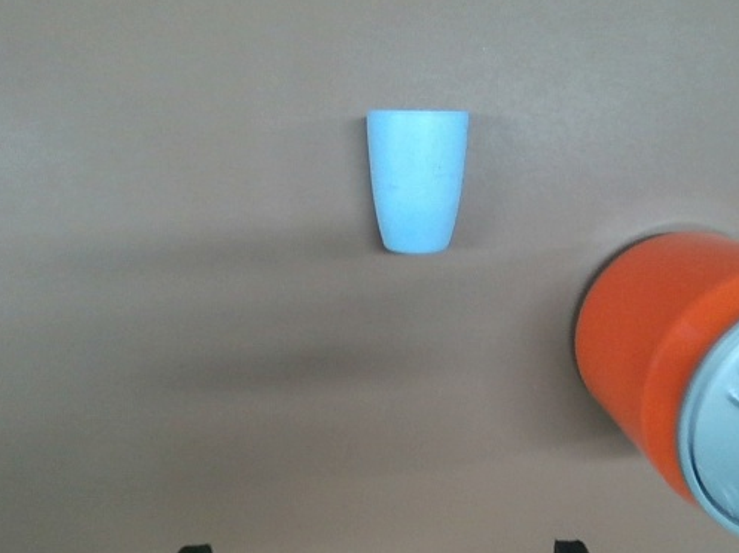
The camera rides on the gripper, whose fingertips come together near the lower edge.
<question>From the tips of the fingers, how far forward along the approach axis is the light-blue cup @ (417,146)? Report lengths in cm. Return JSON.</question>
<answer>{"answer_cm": 25.7}</answer>
